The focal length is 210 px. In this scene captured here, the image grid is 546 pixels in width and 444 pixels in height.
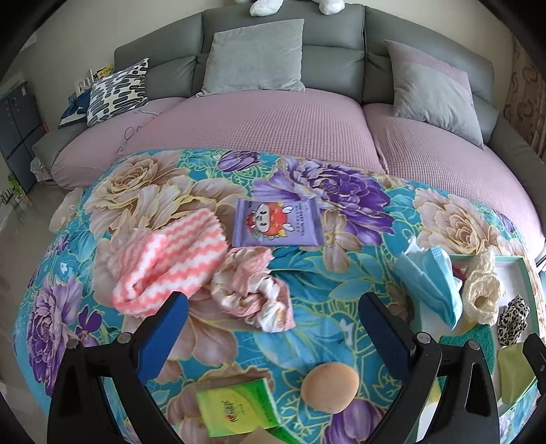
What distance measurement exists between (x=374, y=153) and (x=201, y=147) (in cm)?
38.1

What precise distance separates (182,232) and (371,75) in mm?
911

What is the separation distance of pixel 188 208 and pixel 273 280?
6.64 inches

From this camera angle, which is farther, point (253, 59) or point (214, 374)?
point (253, 59)

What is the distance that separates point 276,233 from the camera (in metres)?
0.235

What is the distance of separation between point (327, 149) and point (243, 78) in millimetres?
489

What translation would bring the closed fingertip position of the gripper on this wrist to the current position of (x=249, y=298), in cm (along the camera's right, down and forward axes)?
(-1.9, 2.1, 4.8)

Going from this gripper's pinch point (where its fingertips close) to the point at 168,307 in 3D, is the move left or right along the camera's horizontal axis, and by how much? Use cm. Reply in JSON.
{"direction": "left", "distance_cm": 5.2}

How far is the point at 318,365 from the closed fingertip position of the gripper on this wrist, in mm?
95

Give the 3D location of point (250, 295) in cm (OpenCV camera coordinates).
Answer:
(-1.9, 5.4, 18.2)

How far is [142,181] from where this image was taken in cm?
32.6

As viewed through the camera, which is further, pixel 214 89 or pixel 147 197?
pixel 214 89

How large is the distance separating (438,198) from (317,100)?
0.466 m

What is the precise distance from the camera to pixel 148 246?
200 mm

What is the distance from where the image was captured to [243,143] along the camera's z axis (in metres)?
0.397

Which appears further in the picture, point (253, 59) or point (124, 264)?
point (253, 59)

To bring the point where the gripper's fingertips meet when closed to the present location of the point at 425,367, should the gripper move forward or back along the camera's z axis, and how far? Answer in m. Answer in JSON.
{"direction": "back", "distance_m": 0.083}

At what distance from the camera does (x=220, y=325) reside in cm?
18.8

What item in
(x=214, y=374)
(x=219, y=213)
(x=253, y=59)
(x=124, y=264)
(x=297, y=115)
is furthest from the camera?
(x=253, y=59)

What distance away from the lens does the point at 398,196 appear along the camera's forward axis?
28.1 centimetres

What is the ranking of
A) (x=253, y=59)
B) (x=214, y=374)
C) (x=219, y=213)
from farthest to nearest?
(x=253, y=59) → (x=219, y=213) → (x=214, y=374)

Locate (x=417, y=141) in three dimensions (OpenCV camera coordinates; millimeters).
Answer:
(379, -244, 409)

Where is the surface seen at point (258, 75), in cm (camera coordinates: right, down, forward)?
(-4.7, -56.2, 58.2)

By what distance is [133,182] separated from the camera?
12.89 inches

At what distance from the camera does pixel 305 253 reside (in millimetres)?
234

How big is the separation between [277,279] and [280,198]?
12.9cm

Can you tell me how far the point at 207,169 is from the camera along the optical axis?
1.096 ft
